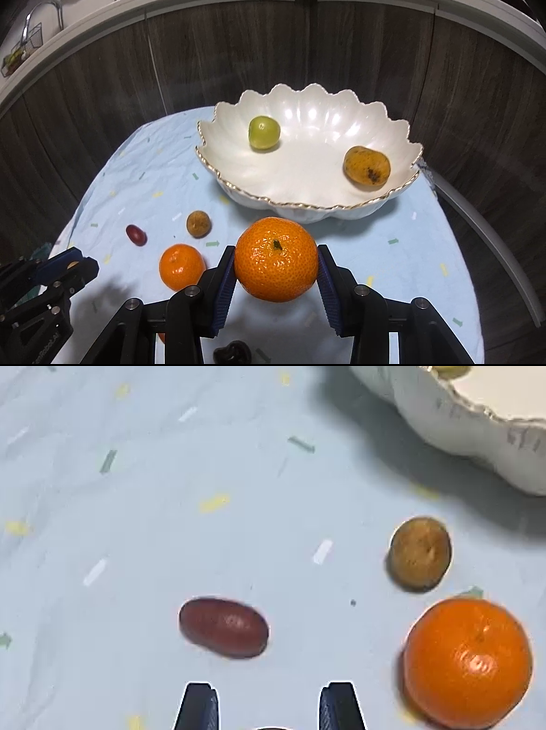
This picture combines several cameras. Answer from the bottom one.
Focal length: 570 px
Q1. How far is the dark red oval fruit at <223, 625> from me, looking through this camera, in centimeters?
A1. 20.3 centimeters

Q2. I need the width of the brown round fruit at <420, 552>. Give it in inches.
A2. 1.0 inches

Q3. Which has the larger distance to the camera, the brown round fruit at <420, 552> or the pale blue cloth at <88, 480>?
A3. the pale blue cloth

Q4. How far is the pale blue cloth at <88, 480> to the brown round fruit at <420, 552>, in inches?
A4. 6.3 inches

